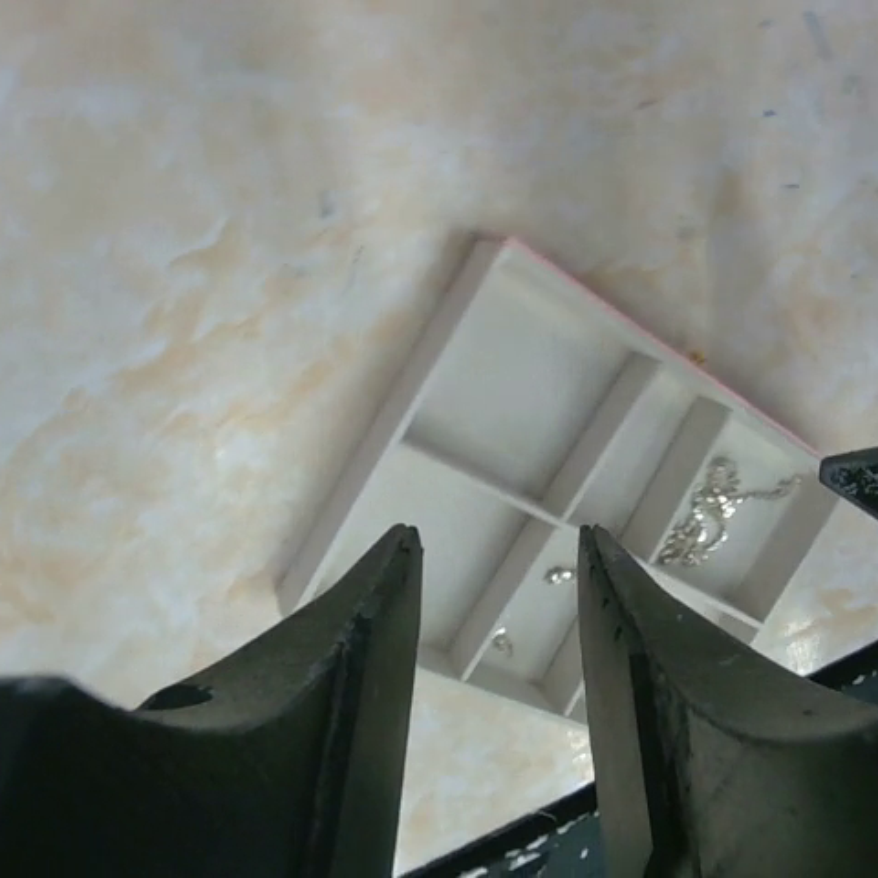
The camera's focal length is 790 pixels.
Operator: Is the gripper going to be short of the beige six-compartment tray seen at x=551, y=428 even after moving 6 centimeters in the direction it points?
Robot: Yes
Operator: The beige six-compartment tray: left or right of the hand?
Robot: right
